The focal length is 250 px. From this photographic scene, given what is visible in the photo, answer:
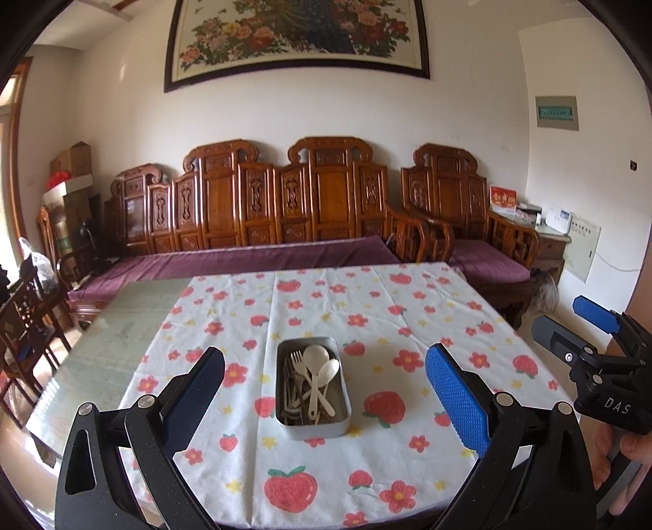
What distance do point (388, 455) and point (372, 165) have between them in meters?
1.50

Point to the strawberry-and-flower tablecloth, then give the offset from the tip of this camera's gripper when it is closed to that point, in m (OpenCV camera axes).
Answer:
(366,310), offset (0.117, 0.057, 0.569)

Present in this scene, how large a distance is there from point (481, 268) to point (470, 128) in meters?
1.12

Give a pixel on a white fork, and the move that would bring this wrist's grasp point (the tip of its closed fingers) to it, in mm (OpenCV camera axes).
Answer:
(297, 361), offset (-57, 133, 353)

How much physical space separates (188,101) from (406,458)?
1.99m

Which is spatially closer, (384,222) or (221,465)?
(221,465)

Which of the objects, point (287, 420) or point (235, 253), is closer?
point (287, 420)

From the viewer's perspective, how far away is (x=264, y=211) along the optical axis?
4.824ft

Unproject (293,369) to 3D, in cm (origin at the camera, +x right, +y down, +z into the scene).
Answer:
(-6.5, 18.4, 47.5)

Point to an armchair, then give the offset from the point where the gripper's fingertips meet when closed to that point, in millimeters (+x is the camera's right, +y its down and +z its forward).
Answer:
[481,244], offset (1043, -255, 1313)

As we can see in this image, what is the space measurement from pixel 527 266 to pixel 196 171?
216.6 centimetres

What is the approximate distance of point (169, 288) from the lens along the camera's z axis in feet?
2.69

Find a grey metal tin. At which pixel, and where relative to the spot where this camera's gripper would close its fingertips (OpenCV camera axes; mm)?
[344,428], offset (31, 211, 225)

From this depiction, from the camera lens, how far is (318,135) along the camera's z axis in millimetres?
1388

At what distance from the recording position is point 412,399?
16.73 inches

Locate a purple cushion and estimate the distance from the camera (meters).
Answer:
(244, 257), 1.329 meters

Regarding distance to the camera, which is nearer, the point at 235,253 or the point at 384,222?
the point at 235,253

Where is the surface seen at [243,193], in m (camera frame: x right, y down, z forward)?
(-0.511, -0.523, 1.432)

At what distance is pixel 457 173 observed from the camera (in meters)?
1.47

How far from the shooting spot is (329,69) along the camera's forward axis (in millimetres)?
1181

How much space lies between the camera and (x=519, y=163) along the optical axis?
4.844 ft

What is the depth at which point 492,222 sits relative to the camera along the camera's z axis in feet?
4.89
